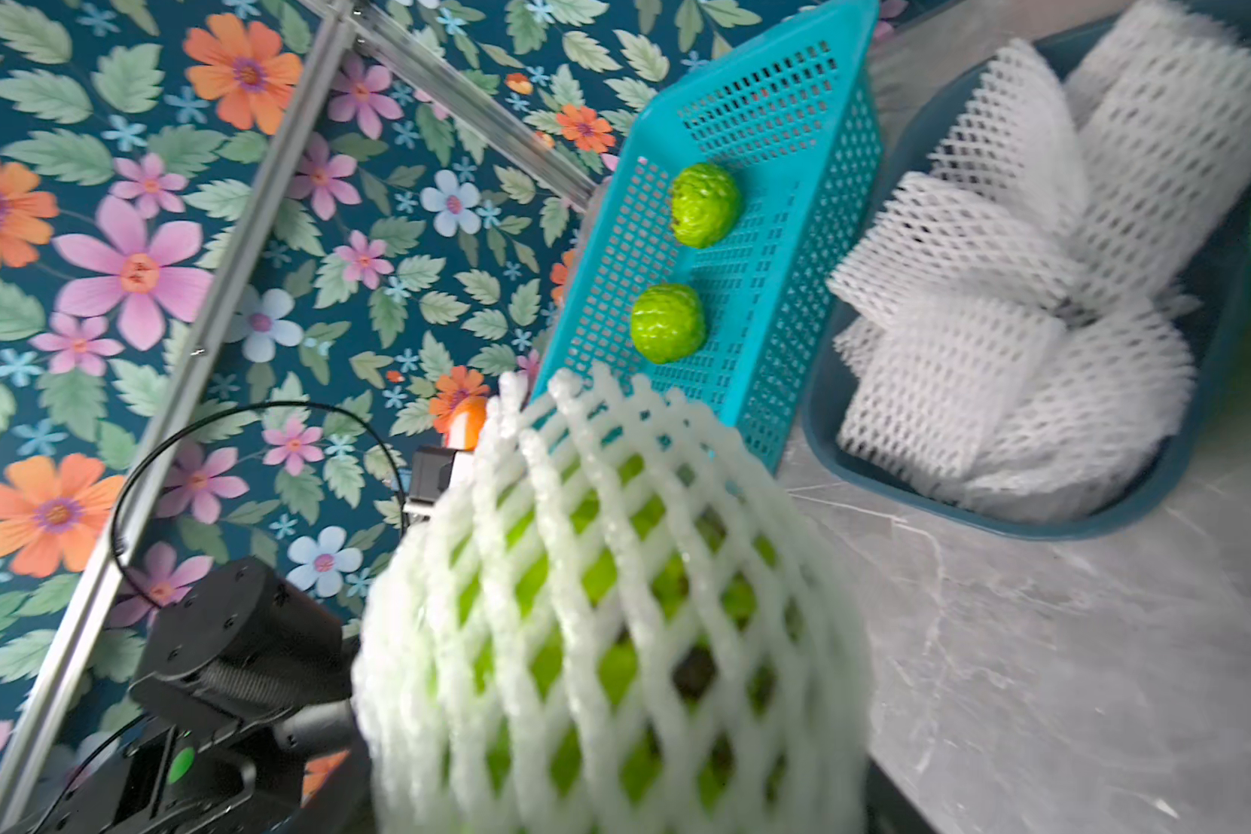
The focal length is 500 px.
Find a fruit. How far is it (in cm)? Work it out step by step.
Location: (706, 202)
Endpoints: (671, 205), (742, 205)
Apparent size = 742 - 671 = 71 px
Real size: about 6.8 cm
Depth = focal length * real size / apparent size = 500 * 6.8 / 71 = 47.9 cm
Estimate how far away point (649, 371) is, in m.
0.552
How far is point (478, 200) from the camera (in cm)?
78.1
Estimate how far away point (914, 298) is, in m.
0.277
